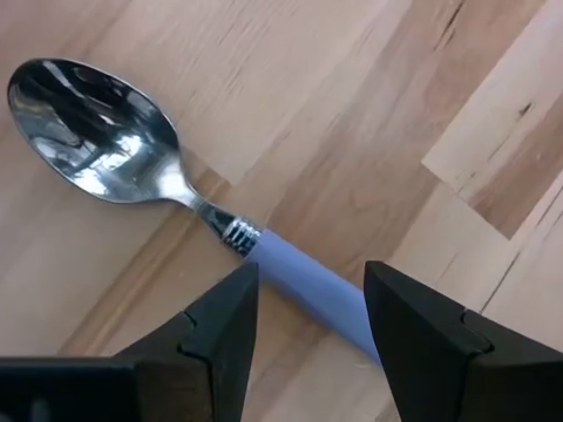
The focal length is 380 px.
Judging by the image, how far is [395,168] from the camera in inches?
5.20

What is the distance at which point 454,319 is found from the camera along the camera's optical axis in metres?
0.070

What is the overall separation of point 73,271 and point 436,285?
0.399 feet

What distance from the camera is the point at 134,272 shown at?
0.400 ft

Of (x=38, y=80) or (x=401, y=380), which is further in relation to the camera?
(x=38, y=80)

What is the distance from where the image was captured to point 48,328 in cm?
11.9

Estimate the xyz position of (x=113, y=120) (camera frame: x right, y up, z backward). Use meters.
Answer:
(-0.050, 0.027, -0.114)

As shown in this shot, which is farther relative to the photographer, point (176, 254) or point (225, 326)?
point (176, 254)

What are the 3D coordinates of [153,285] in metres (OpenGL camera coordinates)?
(-0.041, -0.024, -0.122)

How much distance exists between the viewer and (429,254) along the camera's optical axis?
0.133 meters

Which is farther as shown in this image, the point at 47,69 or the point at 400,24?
the point at 400,24

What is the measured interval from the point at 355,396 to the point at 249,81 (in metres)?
0.113

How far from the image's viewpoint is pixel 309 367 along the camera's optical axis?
0.419 feet

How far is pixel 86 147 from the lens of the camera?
114mm

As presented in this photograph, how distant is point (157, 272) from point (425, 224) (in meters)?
0.092

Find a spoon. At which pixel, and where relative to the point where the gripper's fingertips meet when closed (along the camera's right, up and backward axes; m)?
(211, 213), offset (-0.033, 0.019, -0.013)

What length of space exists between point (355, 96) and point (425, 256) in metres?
0.060

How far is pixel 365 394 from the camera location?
130mm
